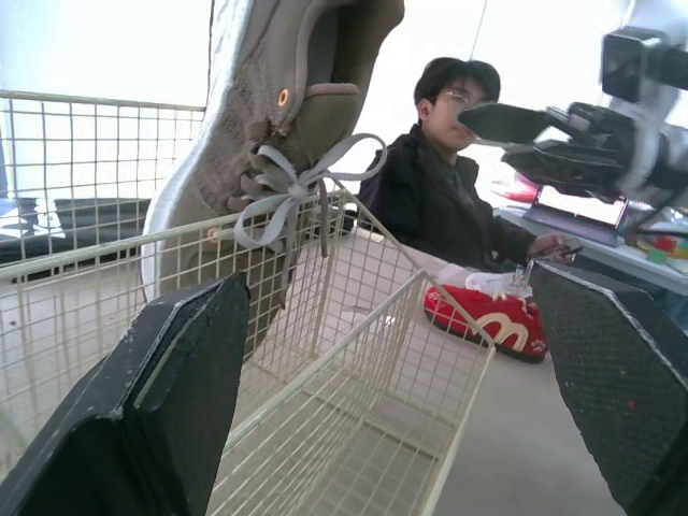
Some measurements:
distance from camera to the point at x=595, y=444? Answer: I'd estimate 3.1 inches.
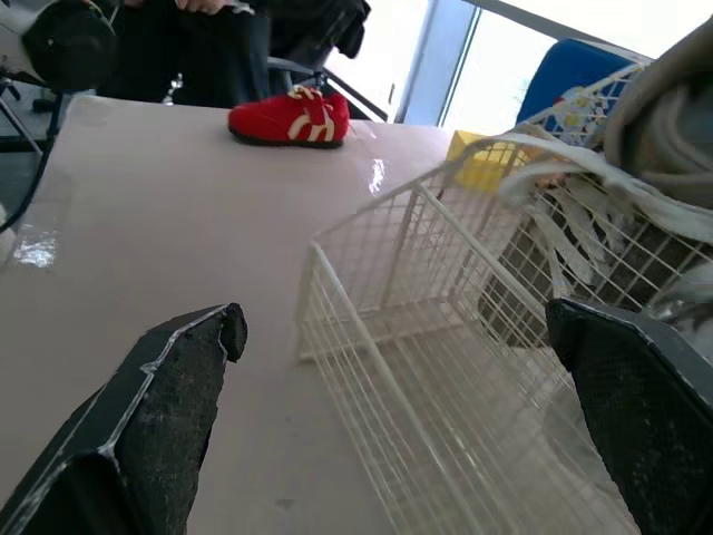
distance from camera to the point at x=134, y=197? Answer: I'd estimate 17.2 inches.
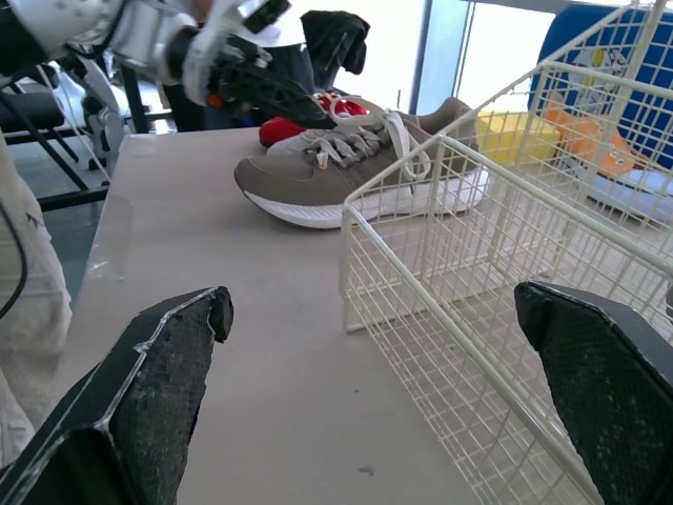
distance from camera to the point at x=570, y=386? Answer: I'd estimate 3.2 inches.
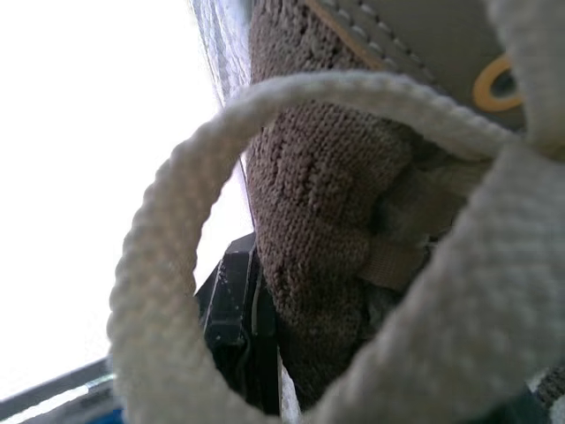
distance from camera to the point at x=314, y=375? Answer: I'd estimate 2.6 inches.
